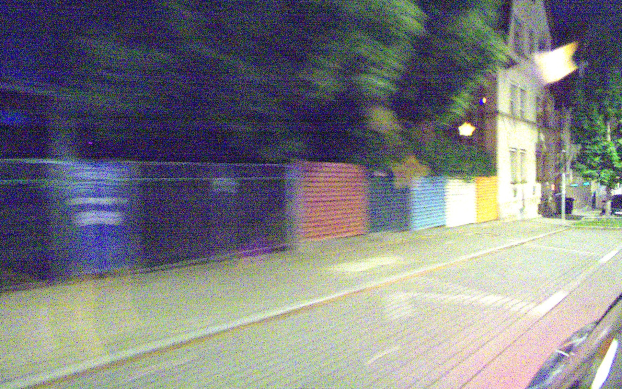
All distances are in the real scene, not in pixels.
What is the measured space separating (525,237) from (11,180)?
12.1 meters

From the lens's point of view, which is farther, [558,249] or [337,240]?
[558,249]

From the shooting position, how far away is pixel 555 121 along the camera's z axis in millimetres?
19377

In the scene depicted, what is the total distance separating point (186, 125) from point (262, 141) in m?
1.51

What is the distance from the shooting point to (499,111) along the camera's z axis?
13.9 metres

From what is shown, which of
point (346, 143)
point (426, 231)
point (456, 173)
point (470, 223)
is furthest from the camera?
point (470, 223)

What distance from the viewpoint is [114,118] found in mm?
5503

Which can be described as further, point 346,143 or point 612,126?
point 612,126

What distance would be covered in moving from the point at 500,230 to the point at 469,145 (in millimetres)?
3851

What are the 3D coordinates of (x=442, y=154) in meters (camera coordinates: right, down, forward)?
(4.58, -1.19, 10.85)

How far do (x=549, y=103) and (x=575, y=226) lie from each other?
9.02 meters

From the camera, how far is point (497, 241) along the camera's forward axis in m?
9.07

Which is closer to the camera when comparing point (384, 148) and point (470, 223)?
point (384, 148)

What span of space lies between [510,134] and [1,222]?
17.8 metres

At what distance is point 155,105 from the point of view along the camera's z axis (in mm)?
5530

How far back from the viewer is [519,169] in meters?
15.7

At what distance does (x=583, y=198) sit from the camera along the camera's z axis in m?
24.5

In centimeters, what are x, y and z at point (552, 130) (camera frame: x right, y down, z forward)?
(1452, -343, 1900)

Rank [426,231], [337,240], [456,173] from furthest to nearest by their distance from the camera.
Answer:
1. [456,173]
2. [426,231]
3. [337,240]

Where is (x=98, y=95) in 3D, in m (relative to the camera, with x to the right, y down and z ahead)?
(-3.12, -1.37, 4.83)

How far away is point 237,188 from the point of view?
493 inches

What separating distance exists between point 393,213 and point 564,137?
1977 cm

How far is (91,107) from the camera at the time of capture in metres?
4.99
